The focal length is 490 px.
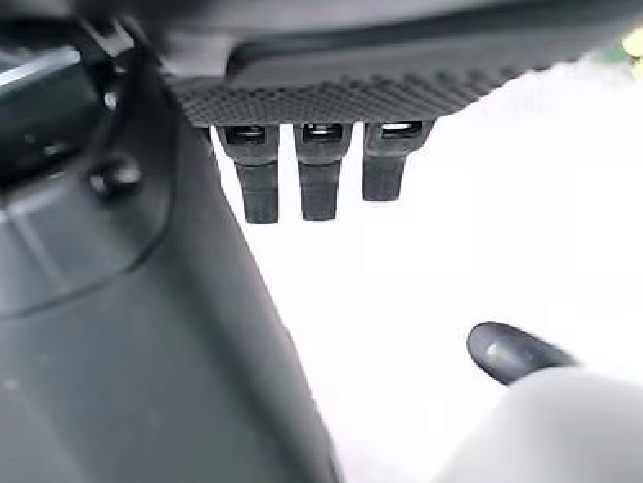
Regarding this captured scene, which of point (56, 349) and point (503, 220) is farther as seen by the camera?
point (503, 220)

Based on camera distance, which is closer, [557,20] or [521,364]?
[557,20]

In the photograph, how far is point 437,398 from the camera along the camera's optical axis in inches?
23.19

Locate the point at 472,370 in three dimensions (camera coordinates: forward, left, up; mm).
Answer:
(581, -169, -148)

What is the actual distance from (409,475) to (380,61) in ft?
1.998

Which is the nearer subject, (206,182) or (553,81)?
(206,182)

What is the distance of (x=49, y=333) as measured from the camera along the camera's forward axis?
56 millimetres

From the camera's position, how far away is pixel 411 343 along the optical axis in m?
0.608

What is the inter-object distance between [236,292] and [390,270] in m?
0.565

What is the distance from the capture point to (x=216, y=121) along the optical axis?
94 millimetres

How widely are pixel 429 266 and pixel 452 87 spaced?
0.545 metres

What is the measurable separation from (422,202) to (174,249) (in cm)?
58.2

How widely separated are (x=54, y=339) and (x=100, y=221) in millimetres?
16

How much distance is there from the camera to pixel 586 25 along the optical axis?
0.206 ft

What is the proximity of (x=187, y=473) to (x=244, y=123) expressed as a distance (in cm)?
6.5

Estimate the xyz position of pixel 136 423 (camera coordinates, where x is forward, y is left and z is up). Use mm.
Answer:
(64, 26, -25)

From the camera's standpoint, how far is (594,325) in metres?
0.541

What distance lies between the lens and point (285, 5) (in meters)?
0.051

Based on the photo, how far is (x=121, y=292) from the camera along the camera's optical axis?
0.057 m

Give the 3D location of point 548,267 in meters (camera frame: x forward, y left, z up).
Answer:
(0.563, -0.240, -0.029)

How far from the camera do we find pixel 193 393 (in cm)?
6.6
